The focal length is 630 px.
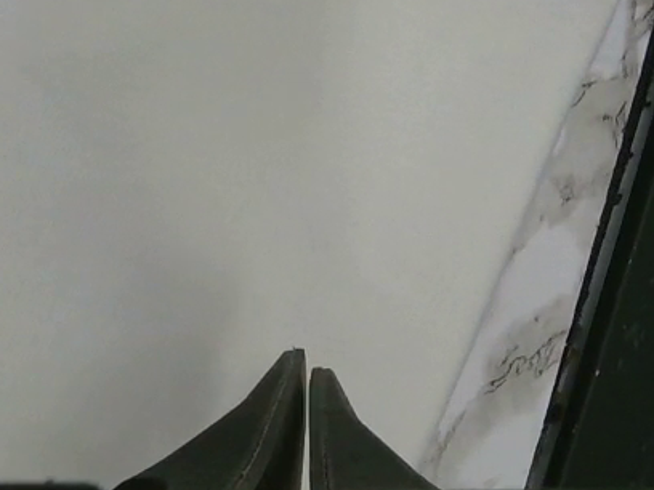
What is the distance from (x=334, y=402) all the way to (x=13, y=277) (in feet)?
0.363

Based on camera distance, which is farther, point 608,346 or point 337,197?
point 608,346

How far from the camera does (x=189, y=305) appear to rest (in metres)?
0.194

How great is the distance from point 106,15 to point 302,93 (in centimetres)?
6.0

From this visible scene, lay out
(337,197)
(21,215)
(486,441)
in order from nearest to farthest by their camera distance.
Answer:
(21,215) → (337,197) → (486,441)

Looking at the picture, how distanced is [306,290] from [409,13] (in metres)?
0.096

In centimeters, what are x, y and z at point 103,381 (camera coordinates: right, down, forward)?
(-6.8, 4.2, 18.7)

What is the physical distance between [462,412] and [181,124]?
5.69 inches

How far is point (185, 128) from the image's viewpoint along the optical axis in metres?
0.189

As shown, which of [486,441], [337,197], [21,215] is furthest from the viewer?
[486,441]

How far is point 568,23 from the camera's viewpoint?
23.2 centimetres

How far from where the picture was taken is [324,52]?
0.661ft

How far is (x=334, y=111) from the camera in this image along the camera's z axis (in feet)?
0.670

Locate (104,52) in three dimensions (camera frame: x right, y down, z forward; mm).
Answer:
(-62, -53, 179)

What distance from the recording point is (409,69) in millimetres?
212

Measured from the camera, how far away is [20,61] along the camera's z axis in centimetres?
17.2

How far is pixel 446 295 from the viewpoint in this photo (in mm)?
226

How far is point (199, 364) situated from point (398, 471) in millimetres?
125

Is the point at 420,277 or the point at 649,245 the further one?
the point at 649,245

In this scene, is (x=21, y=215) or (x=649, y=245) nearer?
(x=21, y=215)

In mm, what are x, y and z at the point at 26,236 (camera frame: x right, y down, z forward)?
(-84, -2, 176)

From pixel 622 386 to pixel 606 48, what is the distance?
0.137 metres

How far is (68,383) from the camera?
183mm
